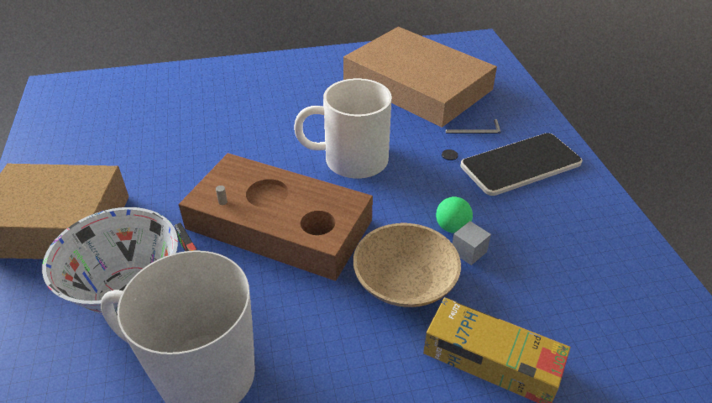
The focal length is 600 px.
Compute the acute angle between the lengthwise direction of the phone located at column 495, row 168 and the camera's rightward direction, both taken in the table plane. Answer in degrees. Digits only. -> 25
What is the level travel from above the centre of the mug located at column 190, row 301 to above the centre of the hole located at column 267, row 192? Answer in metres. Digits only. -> 0.204
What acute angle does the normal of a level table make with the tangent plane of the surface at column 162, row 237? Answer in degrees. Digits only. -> 25
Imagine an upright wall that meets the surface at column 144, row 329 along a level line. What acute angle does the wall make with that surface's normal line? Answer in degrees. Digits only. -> 86
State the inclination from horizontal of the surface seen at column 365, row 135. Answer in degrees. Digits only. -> 90
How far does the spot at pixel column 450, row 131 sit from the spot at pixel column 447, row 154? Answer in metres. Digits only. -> 0.047
